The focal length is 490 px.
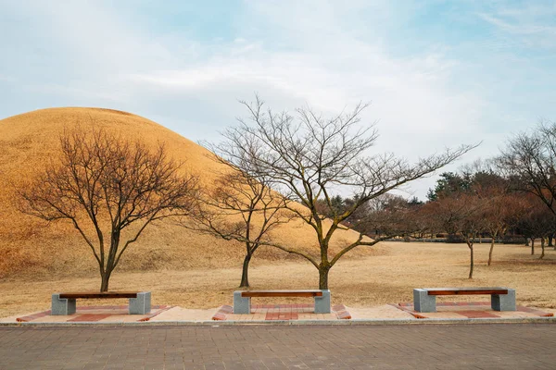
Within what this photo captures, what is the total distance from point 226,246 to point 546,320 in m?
29.2

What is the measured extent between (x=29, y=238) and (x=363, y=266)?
79.4 ft

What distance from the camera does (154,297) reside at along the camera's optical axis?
1748cm

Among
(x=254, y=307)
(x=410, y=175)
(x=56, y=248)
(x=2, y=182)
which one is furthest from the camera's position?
(x=2, y=182)

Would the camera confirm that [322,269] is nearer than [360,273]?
Yes

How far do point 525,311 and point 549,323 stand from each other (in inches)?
55.1

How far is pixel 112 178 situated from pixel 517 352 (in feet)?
53.5

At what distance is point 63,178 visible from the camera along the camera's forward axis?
66.9 ft

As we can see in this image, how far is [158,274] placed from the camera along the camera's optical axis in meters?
30.1

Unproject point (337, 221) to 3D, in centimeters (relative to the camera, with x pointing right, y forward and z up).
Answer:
(203, 1659, -124)

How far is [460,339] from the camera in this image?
8766 mm

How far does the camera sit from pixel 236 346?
827 centimetres

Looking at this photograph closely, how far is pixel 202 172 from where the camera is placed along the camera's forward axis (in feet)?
164

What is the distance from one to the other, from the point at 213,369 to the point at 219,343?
1825mm

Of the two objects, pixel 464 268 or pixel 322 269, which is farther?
pixel 464 268

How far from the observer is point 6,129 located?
181 feet

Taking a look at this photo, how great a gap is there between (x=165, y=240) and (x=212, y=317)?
27064 mm

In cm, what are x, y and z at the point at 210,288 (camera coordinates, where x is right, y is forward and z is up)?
(-290, 2112, -446)

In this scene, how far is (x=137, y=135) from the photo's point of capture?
179 feet

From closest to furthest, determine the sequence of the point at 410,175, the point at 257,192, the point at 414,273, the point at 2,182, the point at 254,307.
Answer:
1. the point at 254,307
2. the point at 410,175
3. the point at 257,192
4. the point at 414,273
5. the point at 2,182

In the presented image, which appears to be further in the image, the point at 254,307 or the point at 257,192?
the point at 257,192

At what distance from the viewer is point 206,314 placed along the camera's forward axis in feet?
38.1

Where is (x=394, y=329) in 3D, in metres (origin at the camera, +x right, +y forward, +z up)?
(2.34, 9.83, -2.91)
